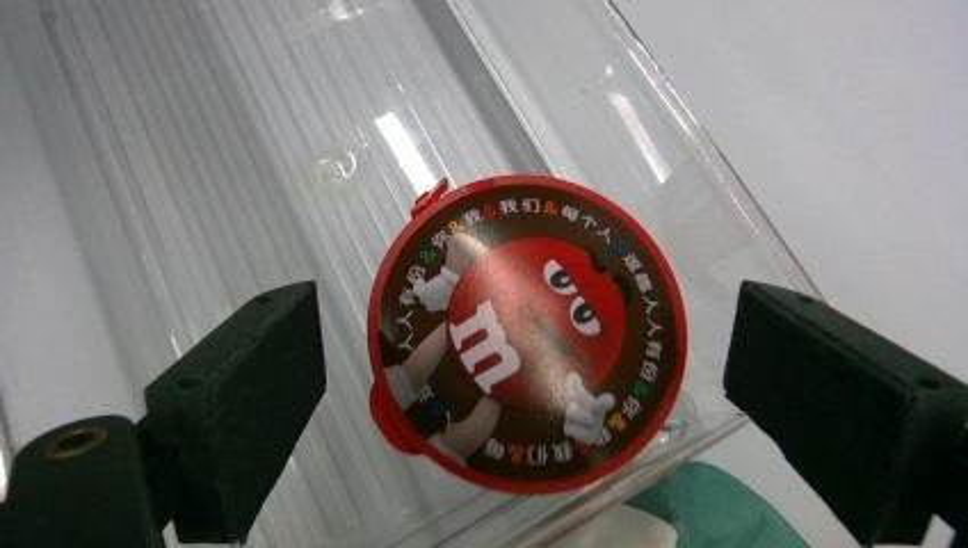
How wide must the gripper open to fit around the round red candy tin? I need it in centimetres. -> Approx. 6.3 centimeters.
